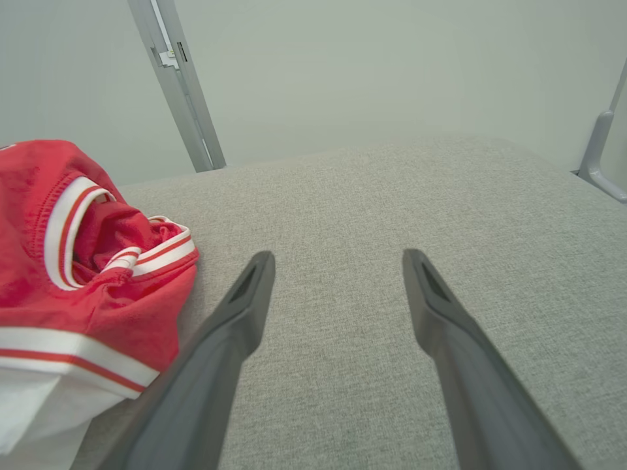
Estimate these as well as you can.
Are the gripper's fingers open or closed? The gripper is open.
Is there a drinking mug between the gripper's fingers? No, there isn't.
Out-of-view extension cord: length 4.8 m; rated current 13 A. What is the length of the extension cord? The extension cord is 4.8 m long.
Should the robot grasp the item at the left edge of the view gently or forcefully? Gently
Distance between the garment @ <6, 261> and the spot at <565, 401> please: Roughly 30.5 centimeters.
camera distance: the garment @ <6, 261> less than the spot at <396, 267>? Yes.
